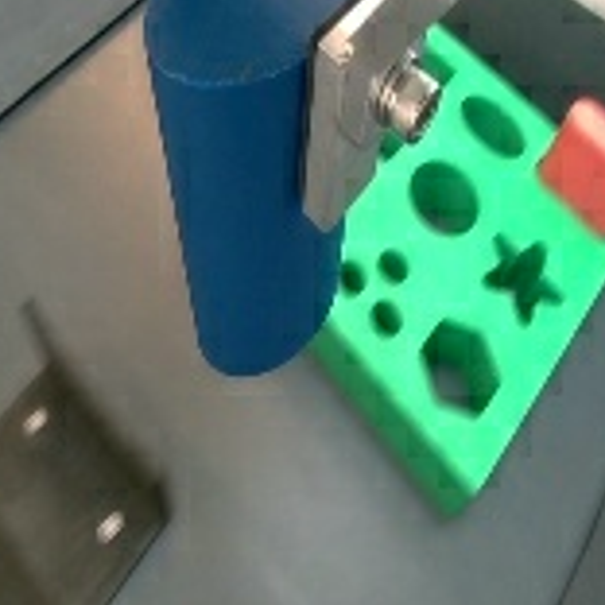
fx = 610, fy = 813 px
[INFO] the surface at [525, 432] z distance from camera: 45 centimetres.
[INFO] the surface at [106, 219] z distance from camera: 47 centimetres.
[INFO] the surface at [79, 285] z distance from camera: 45 centimetres.
[INFO] the surface at [370, 556] z distance from camera: 41 centimetres.
[INFO] the surface at [52, 71] z distance from camera: 51 centimetres.
